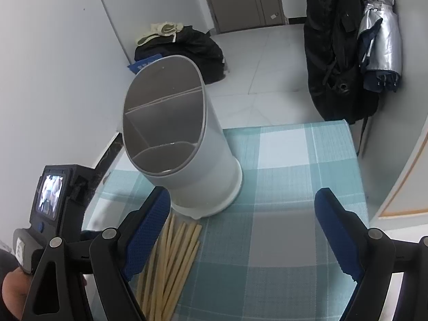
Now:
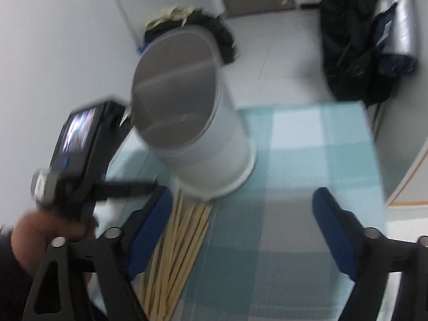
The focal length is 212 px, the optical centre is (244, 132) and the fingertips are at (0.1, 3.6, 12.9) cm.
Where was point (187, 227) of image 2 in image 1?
[179, 244]
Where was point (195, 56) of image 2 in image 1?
[183, 82]
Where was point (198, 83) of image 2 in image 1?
[187, 109]
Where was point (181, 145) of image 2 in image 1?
[171, 170]
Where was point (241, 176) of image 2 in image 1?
[229, 195]
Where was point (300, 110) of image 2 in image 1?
[287, 129]
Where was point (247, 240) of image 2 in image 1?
[237, 256]
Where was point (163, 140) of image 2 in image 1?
[153, 166]
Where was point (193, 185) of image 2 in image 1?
[184, 206]
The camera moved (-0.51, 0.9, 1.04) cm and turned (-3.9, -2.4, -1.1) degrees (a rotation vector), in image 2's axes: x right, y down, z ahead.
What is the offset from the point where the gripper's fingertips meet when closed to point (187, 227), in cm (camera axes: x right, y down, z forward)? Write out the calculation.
Match in image 1: (179, 244)
Lens distortion: too large to triangulate
Depth ≈ 23.7 cm
Right of the camera ≈ -7.0 cm
Down from the camera ≈ 11.7 cm
Offset = (right, down, depth) - fingertips = (-7.0, 11.7, 23.7) - (0.1, 3.6, 12.9) = (-7.1, 8.1, 10.8) cm
Between the fingers? no
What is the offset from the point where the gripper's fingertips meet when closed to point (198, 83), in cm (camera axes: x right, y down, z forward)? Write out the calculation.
Match in image 1: (187, 109)
Lens distortion: too large to triangulate
Depth ≈ 21.3 cm
Right of the camera ≈ -4.8 cm
Down from the camera ≈ -5.1 cm
Offset = (right, down, depth) - fingertips = (-4.8, -5.1, 21.3) - (0.1, 3.6, 12.9) = (-4.9, -8.7, 8.4) cm
Between the fingers? no
